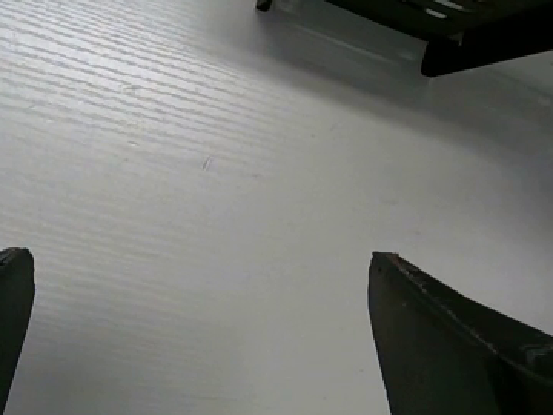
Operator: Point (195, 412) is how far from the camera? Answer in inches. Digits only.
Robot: 11.3
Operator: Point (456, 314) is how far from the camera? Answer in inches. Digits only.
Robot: 4.0
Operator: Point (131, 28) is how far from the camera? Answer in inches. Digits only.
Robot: 10.5
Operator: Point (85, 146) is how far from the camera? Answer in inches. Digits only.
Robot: 10.3
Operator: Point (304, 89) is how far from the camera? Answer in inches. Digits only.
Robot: 12.0
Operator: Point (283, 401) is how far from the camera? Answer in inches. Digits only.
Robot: 12.1
